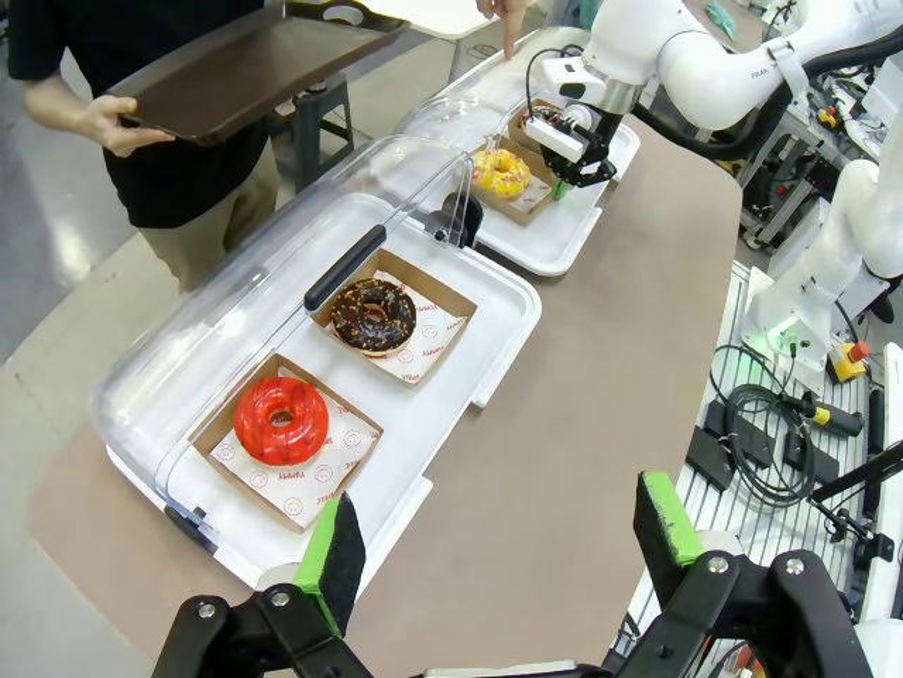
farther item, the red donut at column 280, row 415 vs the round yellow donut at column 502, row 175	The round yellow donut
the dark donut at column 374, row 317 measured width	0.091 meters
